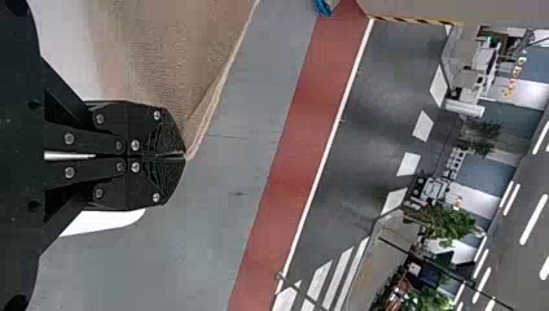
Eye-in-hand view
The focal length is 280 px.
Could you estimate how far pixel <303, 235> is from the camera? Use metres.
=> 3.24
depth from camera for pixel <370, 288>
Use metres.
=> 8.07
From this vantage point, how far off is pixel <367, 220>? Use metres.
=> 5.33
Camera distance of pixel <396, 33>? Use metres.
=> 3.39
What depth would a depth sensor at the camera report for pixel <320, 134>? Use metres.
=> 2.72
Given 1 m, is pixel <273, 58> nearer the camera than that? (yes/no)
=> No.
